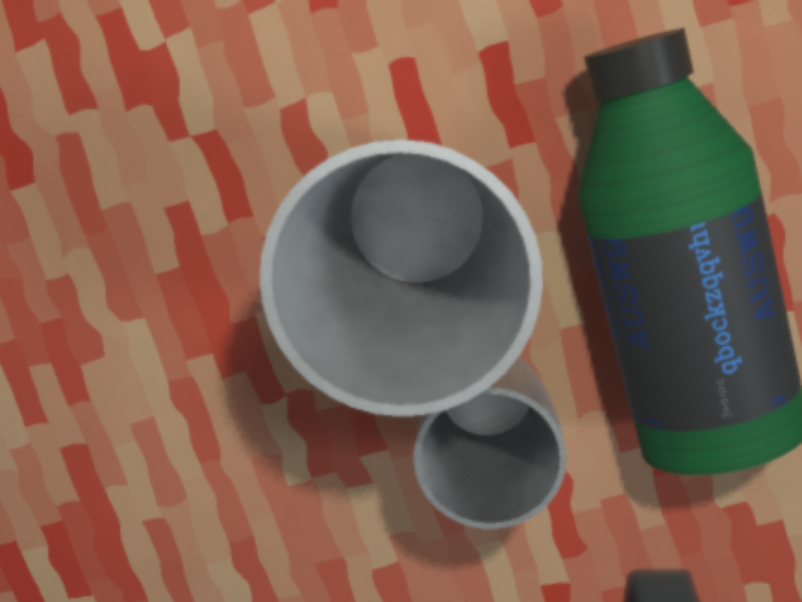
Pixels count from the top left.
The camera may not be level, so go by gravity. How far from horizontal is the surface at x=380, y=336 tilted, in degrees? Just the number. 83
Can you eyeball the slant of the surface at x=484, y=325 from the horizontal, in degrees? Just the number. 84
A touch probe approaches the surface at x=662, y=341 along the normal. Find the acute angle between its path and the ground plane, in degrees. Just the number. 58
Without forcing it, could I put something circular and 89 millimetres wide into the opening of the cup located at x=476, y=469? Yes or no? No
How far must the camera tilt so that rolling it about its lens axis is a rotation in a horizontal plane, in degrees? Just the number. 15
